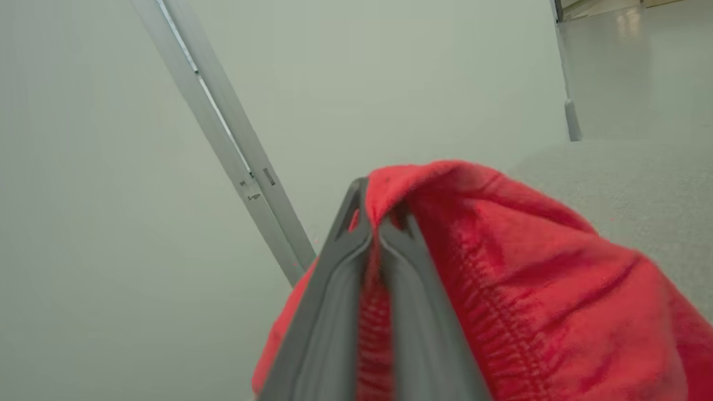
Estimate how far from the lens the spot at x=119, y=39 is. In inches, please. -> 16.9
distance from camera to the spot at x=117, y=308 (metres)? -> 0.467
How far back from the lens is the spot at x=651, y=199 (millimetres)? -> 316
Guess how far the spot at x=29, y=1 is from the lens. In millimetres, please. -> 369
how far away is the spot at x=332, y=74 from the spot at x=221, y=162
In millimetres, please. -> 254
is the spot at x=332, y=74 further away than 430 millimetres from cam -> yes
